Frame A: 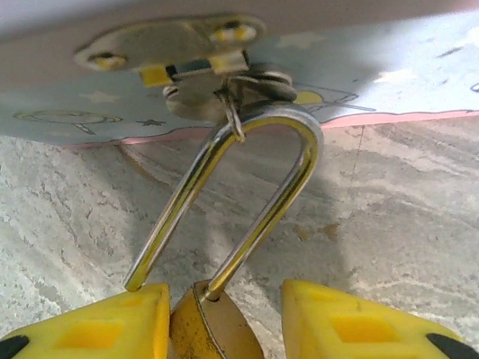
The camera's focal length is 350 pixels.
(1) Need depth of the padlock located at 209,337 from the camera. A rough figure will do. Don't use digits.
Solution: three inches
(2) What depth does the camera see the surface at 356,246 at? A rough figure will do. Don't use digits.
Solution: four inches
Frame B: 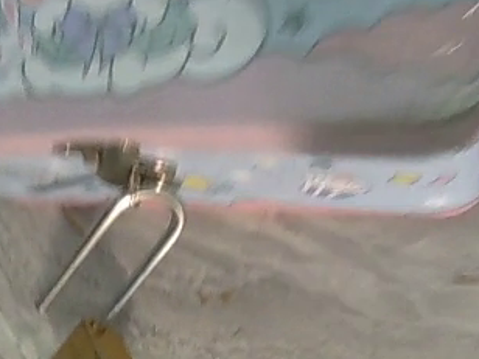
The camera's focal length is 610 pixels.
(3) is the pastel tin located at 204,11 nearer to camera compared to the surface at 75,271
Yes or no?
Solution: yes
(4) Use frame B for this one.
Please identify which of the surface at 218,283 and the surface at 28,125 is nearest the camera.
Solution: the surface at 28,125
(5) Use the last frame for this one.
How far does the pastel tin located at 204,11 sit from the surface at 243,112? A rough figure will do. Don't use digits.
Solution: one inch
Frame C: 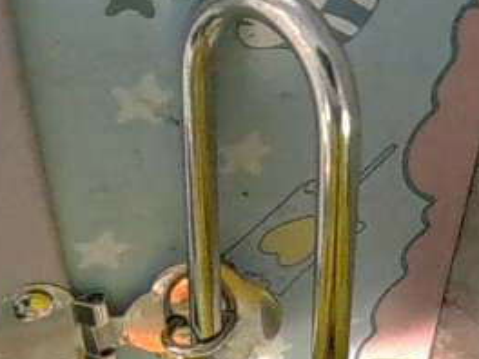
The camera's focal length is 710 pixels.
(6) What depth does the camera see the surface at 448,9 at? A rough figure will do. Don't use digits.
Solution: three inches
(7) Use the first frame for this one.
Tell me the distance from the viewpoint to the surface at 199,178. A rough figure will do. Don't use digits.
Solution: three inches
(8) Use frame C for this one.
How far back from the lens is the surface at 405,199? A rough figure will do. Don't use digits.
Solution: four inches
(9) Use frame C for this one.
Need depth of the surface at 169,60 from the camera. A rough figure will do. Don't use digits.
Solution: three inches
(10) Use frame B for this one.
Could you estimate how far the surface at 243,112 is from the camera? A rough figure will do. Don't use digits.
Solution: five inches
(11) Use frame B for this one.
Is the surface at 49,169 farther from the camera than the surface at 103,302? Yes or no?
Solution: no
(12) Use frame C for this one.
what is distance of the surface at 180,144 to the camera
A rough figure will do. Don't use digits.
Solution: three inches
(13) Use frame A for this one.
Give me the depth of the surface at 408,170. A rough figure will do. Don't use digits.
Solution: four inches
